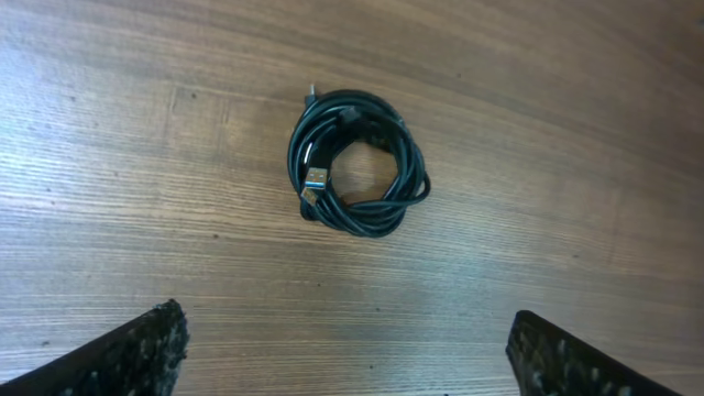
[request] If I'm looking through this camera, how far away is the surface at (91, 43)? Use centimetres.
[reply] Roughly 23.3 cm from the viewpoint.
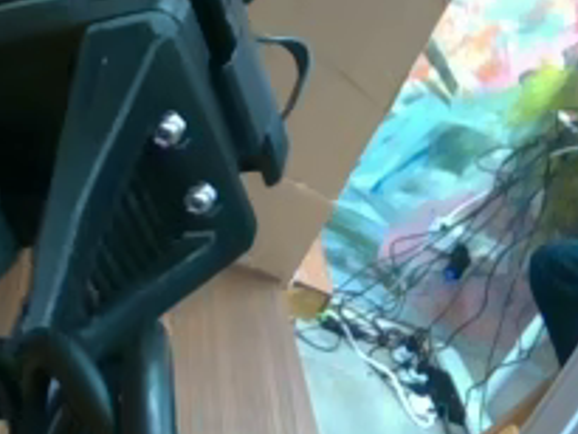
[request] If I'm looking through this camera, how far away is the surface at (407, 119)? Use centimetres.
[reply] Roughly 259.2 cm from the viewpoint.
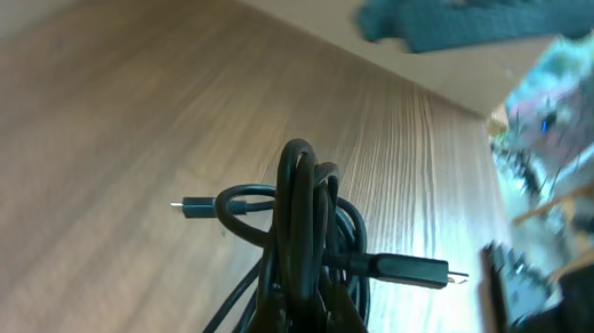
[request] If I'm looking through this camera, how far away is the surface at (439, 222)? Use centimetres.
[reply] Roughly 54.9 cm from the viewpoint.
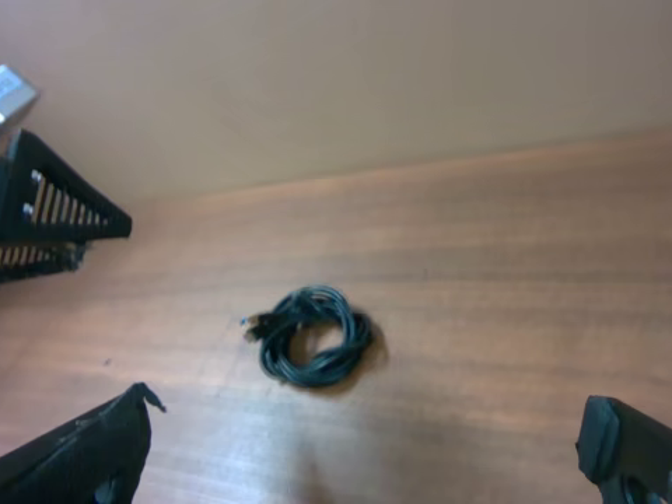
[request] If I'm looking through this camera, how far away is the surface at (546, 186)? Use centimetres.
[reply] Roughly 51.3 cm from the viewpoint.
